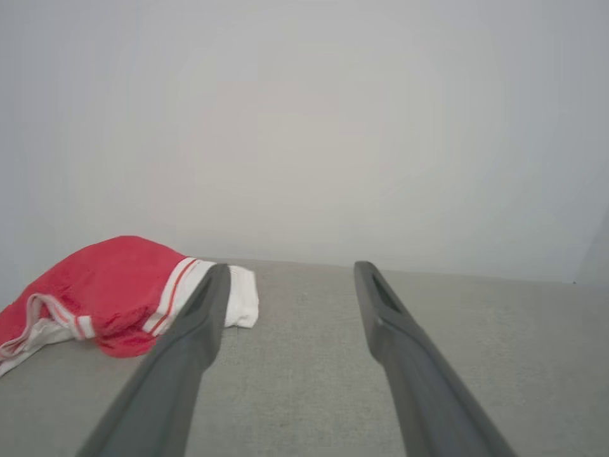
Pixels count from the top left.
Depth estimate for point column 517, row 131, please. 61.1 cm
Okay, point column 89, row 346 versus point column 82, row 120: which one's closer to the camera? point column 89, row 346
Depth estimate for point column 19, row 214, please. 67.0 cm
Estimate the true distance between point column 25, row 307 and point column 19, row 214. 50.5 cm
